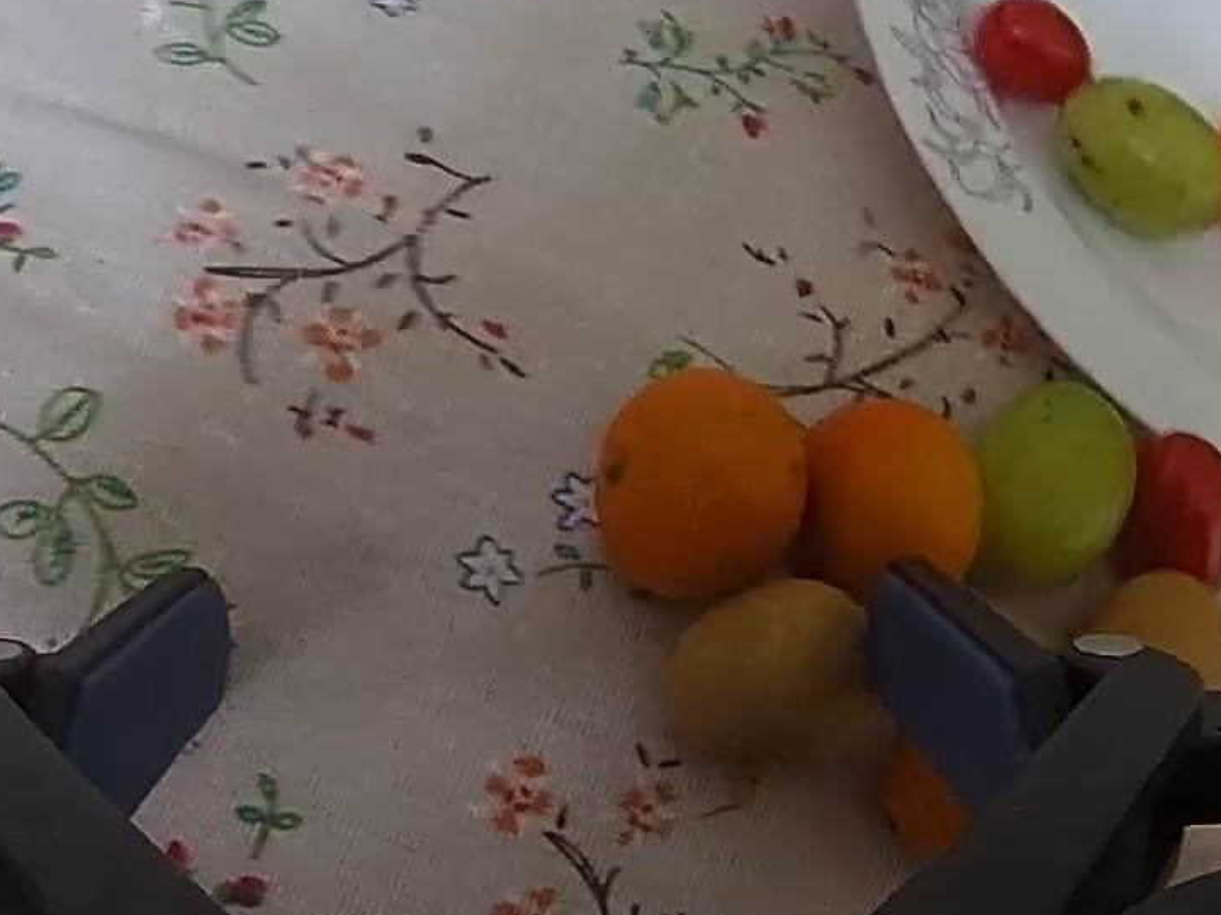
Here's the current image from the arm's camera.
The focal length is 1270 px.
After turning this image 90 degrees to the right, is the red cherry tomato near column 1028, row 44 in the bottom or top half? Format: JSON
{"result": "bottom"}
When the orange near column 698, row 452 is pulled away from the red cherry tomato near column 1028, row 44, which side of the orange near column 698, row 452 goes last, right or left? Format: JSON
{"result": "right"}
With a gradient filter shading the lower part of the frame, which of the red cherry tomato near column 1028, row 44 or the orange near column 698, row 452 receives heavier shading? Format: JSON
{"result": "the orange"}
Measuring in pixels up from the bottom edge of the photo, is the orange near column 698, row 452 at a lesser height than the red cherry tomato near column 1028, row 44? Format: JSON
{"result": "yes"}
